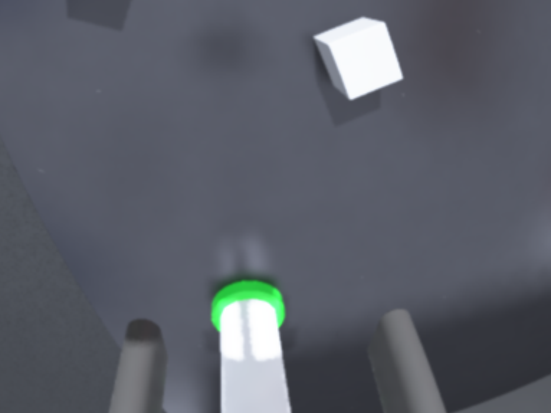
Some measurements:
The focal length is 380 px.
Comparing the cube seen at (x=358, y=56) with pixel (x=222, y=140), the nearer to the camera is the cube seen at (x=358, y=56).
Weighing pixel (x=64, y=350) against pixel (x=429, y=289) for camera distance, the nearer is pixel (x=429, y=289).
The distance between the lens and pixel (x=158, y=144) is 13 inches.
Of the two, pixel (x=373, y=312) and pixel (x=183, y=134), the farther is pixel (x=373, y=312).
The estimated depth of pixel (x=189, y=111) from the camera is 13 inches.
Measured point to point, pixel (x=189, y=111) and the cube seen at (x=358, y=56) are 6 inches apart.
